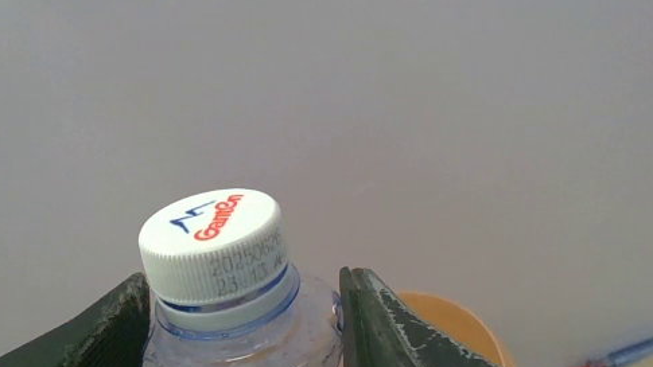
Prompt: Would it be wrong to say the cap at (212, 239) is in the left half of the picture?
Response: no

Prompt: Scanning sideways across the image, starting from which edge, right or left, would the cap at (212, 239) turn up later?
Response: right

